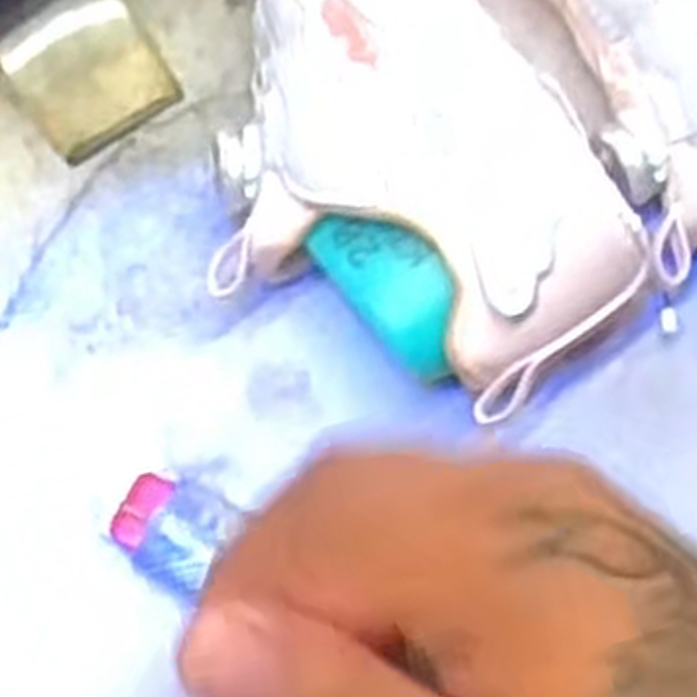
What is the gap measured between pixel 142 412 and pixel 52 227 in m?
0.064

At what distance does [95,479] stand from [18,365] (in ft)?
0.134

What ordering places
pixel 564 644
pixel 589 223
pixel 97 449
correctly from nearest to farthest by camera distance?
pixel 564 644 → pixel 589 223 → pixel 97 449

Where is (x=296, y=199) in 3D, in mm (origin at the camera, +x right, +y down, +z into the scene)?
(-14, -40, 423)

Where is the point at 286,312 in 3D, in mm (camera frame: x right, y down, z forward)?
(-18, -11, 452)

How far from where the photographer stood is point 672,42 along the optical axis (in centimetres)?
42.3

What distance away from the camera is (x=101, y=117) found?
471 millimetres

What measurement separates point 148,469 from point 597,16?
179 millimetres

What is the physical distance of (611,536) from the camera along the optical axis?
0.305 m

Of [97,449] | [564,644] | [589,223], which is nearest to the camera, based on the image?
[564,644]

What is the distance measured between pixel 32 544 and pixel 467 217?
14.9 centimetres

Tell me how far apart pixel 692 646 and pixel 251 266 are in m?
0.182

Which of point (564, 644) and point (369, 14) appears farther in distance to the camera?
point (369, 14)

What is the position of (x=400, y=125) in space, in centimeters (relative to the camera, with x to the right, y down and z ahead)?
(1.4, -5.9, 40.8)

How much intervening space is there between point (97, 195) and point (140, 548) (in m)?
0.109

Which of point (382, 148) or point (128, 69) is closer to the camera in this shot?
point (382, 148)

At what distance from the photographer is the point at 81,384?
44.5cm

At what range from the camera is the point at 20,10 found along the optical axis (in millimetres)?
472

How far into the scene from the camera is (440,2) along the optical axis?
41.2 cm

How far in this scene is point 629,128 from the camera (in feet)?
1.438

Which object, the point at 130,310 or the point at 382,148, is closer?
the point at 382,148

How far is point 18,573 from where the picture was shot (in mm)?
430

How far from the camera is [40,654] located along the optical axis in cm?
42.2
